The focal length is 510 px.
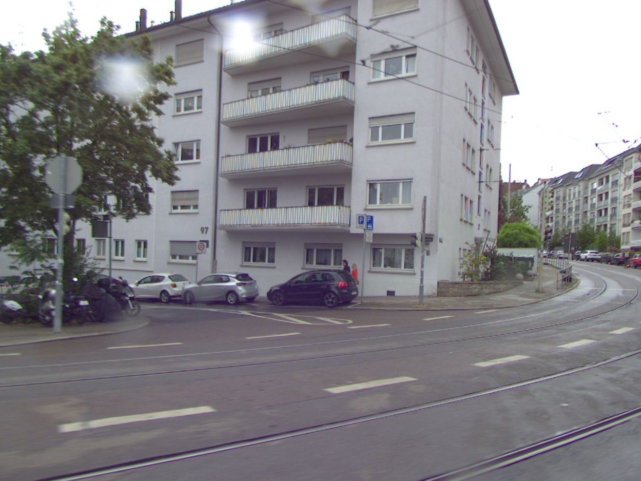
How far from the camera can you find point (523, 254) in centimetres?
3604

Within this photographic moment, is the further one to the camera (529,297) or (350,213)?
(350,213)

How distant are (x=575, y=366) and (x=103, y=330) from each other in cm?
934

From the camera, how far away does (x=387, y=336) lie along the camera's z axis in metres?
10.7

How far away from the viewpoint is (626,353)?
9167mm

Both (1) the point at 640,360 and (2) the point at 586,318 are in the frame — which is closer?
(1) the point at 640,360

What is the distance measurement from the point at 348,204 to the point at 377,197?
1.40 meters

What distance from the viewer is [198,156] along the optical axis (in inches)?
1131

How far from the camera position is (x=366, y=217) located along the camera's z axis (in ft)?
74.0

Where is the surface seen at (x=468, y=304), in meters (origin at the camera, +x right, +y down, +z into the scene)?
(5.43, 2.29, 19.23)

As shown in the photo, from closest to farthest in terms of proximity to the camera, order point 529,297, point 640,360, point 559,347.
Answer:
point 640,360, point 559,347, point 529,297

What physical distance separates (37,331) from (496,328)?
410 inches

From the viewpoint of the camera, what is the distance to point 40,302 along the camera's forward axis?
46.0 ft

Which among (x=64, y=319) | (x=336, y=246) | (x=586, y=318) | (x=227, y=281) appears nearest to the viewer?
(x=64, y=319)

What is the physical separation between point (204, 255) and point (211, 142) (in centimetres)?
616

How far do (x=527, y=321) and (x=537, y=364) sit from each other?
6546 millimetres

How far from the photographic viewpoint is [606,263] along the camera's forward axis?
56.6 m

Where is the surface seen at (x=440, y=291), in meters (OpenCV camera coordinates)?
(5.30, 2.19, 22.94)

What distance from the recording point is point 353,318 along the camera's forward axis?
1433cm

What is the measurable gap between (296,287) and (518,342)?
1271 centimetres

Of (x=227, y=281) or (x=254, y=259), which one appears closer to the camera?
(x=227, y=281)

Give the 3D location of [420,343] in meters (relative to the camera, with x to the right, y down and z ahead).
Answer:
(1.88, 1.88, 9.73)

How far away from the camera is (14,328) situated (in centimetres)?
1055
